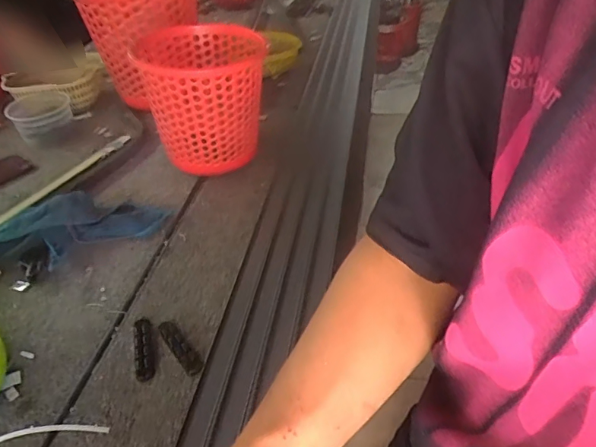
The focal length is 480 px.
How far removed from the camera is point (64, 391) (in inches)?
18.66

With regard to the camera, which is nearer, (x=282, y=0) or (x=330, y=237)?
(x=330, y=237)

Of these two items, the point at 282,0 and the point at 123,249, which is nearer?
the point at 123,249

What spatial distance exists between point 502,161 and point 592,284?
3.49 inches

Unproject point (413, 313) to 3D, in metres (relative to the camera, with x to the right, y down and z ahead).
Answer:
(0.085, 0.066, 0.348)

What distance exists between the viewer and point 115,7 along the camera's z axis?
29.69 inches

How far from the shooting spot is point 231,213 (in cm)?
70.8

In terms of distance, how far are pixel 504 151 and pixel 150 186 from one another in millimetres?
618

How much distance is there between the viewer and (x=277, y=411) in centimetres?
32.6

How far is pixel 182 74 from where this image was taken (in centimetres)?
60.5

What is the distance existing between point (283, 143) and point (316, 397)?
65.1 cm

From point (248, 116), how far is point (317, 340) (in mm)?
463

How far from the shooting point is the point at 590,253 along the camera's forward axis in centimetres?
19.8

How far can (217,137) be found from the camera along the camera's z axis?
70.9 cm

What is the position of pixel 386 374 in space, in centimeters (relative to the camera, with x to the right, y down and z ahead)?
(6.4, 10.9, 34.4)

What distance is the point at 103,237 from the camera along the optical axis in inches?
25.05

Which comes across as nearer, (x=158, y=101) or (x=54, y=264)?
(x=54, y=264)

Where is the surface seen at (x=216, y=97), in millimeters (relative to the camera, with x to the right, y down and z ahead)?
(-113, -174, 658)

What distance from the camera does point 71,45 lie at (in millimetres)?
1455

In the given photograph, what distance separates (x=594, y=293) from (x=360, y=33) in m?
1.351

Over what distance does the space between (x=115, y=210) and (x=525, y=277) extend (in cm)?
58.9

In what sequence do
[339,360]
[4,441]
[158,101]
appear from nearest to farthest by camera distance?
[339,360] < [4,441] < [158,101]

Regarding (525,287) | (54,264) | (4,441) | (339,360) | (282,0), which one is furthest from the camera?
(282,0)
